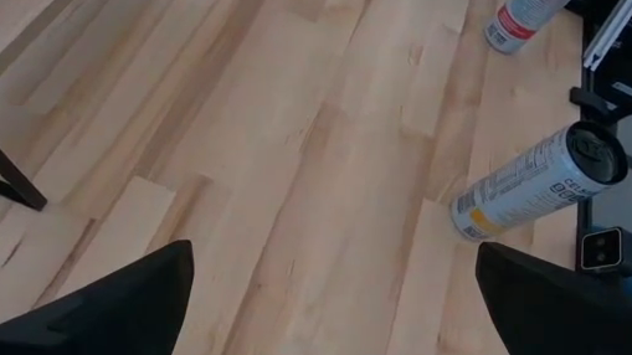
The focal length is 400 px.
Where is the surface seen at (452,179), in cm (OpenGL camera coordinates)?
(15.5, -0.2, -45.9)

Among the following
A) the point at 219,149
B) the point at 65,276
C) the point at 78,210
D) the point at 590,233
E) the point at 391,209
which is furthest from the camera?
the point at 590,233

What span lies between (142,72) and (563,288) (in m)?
0.420

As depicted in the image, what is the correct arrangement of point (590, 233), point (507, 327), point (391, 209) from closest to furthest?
1. point (507, 327)
2. point (391, 209)
3. point (590, 233)

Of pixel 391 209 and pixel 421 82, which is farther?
pixel 421 82

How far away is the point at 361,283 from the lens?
37.9 centimetres

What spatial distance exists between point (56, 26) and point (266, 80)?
216mm

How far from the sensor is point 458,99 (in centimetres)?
51.2

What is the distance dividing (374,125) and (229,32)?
0.195 metres

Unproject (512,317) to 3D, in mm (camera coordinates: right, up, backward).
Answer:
(45, -32, -92)

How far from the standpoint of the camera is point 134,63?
16.12 inches

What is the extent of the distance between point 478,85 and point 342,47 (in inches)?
7.41

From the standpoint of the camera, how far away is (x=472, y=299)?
15.92 inches

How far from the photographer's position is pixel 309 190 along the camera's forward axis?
1.328 ft

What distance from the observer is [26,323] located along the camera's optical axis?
2.38 inches

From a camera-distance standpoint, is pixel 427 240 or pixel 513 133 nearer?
pixel 427 240

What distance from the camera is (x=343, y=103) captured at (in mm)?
461

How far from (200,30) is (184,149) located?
0.150 m

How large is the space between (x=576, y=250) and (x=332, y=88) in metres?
0.338

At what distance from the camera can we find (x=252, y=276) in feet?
1.164

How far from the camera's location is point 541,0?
1.632 ft

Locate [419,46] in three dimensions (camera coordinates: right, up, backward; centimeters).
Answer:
(13.4, 17.0, -53.2)

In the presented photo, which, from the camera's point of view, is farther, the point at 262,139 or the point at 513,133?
the point at 513,133
